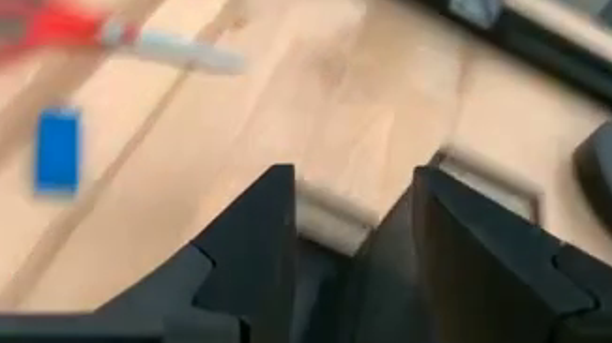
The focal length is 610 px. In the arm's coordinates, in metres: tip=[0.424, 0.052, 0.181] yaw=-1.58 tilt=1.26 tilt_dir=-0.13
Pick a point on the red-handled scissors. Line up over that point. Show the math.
Red-handled scissors: pixel (55, 23)
Where the gripper would land: below the image
Error right in the image: about -0.099 m
Error up in the image: about 0.232 m
Image right, in the arm's axes = (cos(yaw), sin(yaw)) = (cos(-1.58), sin(-1.58)) = (-0.009, -1.000)
Image up, in the arm's axes = (-sin(yaw), cos(yaw)) = (1.000, -0.009)
Move = error right * image right + error up * image up = -0.099 * (-0.009, -1.000) + 0.232 * (1.000, -0.009) = (0.233, 0.097) m
Target = tip + move = (0.424, 0.052) + (0.233, 0.097) = (0.657, 0.149) m
Length of the move = sqrt(0.233^2 + 0.097^2) = 0.252 m
Lined up before moving (within 0.02 m)? 0.252 >= 0.02, so no
